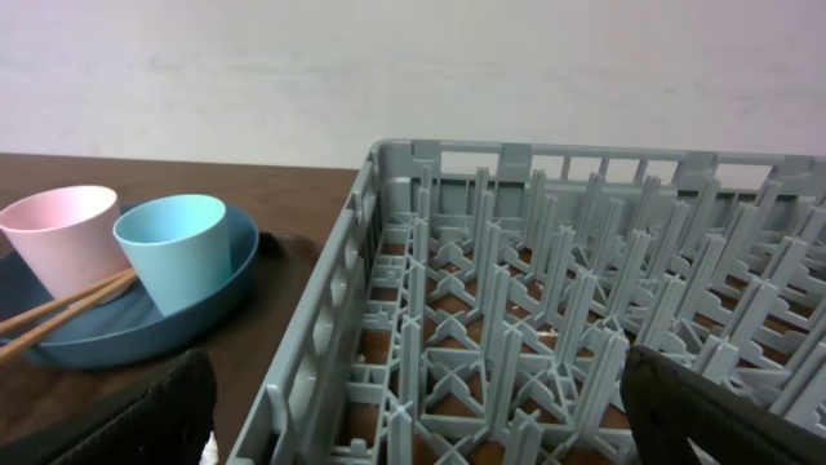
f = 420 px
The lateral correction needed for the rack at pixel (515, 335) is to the right.
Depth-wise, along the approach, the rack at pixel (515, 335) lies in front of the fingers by 4.2 in.
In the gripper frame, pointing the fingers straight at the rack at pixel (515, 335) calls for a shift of 2.2 in right and 2.8 in down.
